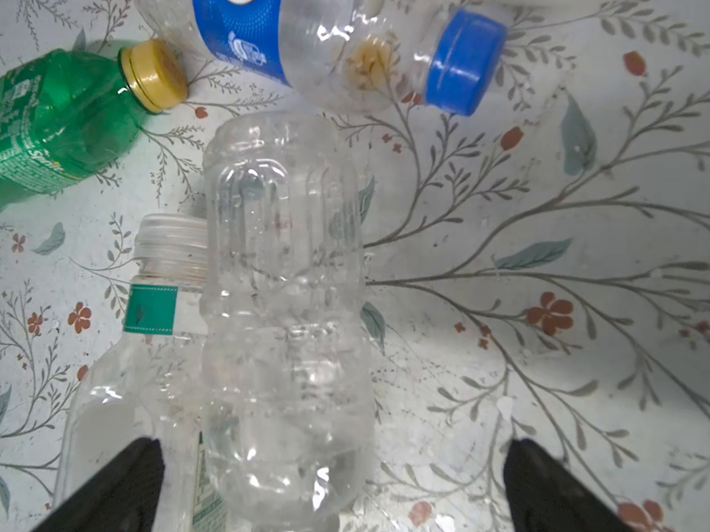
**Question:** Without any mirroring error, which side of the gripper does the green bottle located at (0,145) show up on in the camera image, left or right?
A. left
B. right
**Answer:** A.

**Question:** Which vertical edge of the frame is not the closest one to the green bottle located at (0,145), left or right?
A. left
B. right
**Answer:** B.

